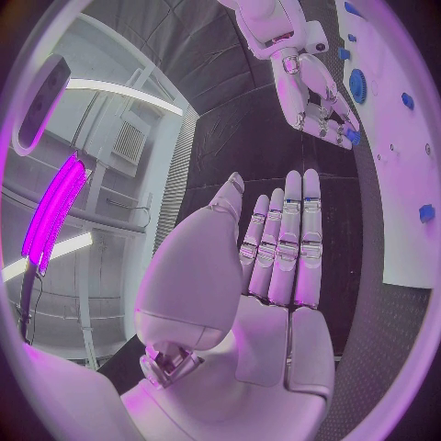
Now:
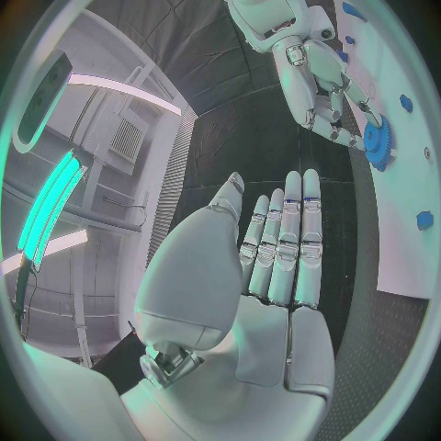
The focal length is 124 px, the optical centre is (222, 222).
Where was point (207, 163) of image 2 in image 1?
[210, 163]
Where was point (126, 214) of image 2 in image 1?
[130, 216]
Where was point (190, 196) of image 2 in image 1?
[194, 196]
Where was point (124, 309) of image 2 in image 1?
[129, 310]
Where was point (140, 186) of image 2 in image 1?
[143, 187]
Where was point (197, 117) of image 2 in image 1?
[198, 117]
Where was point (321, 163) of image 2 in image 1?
[322, 160]
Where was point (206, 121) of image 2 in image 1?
[207, 121]
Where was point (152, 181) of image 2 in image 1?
[155, 182]
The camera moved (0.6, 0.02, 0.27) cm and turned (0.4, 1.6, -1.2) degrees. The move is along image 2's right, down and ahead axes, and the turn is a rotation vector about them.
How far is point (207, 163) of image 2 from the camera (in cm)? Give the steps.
Match in image 1: (210, 163)
Lens distortion: too large to triangulate
Estimated depth ≈ 104.1 cm
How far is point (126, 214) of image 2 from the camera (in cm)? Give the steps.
Match in image 1: (130, 216)
Lens distortion: too large to triangulate
Estimated depth ≈ 170.7 cm
